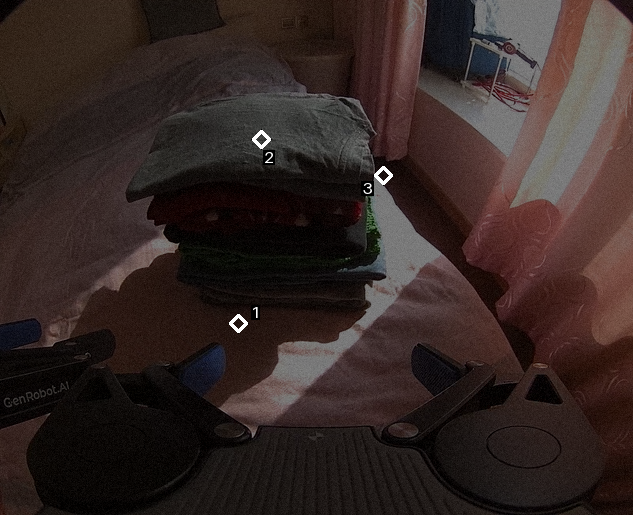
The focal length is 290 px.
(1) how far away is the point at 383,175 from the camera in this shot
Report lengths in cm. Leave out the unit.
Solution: 148.2
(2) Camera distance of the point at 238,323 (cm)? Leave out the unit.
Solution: 48.0
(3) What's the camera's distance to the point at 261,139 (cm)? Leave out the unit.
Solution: 32.2
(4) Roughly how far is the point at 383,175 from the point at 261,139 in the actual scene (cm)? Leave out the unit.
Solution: 128.7
